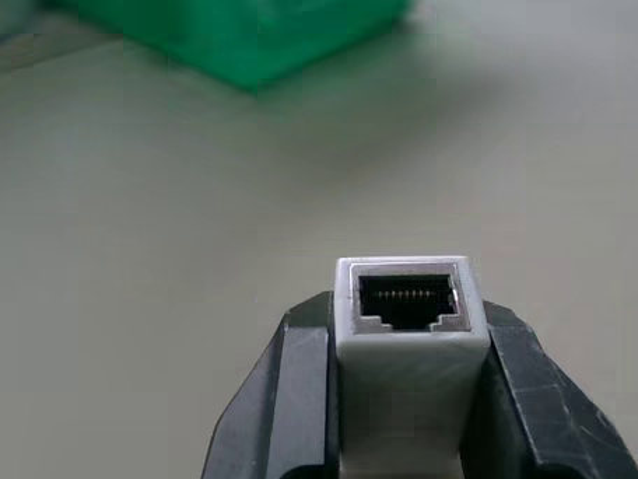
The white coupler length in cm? 3.5 centimetres
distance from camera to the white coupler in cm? 8.3 centimetres
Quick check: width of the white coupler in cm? 1.9 centimetres
